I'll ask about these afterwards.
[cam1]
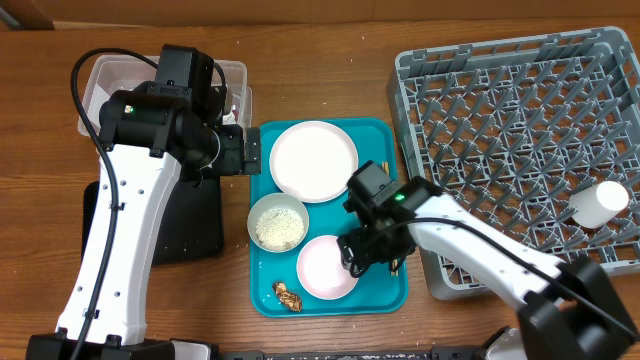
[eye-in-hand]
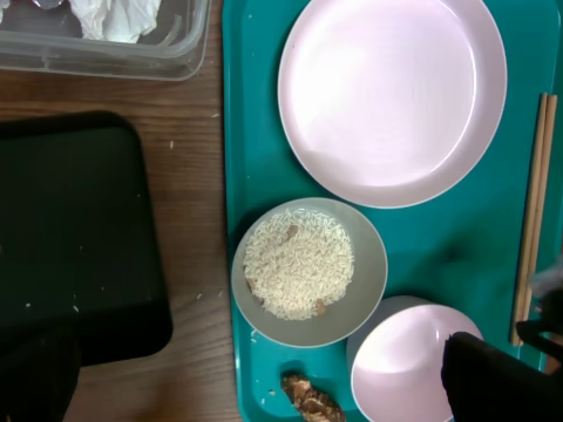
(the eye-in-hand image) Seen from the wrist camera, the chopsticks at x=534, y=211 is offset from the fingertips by 25.0 cm to the right.
